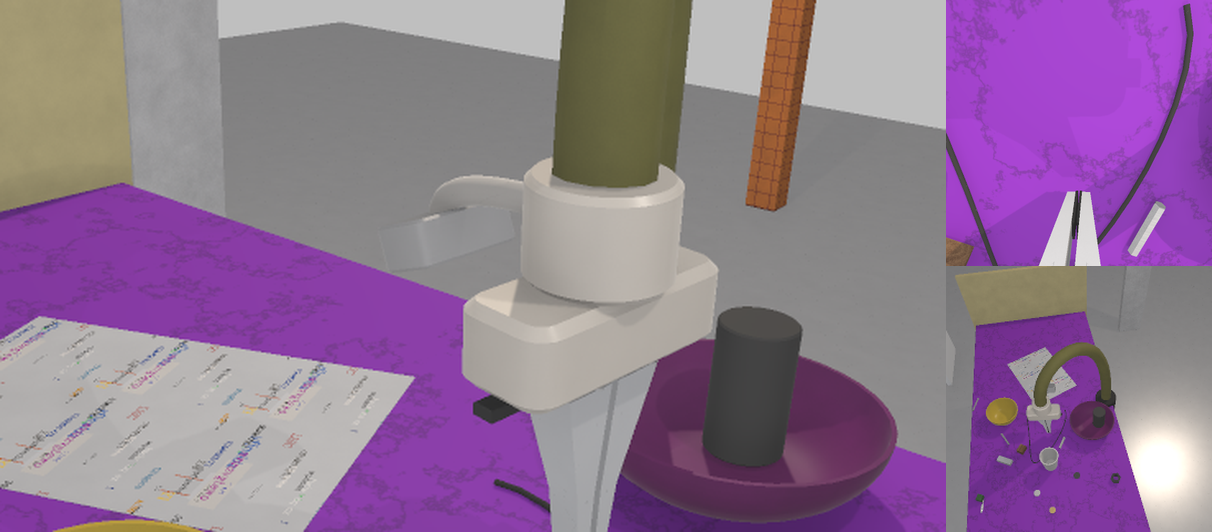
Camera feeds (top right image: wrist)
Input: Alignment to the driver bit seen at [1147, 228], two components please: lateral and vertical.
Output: 2.0 inches right, 1.5 inches down
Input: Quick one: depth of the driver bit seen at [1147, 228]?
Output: ~7.4 inches
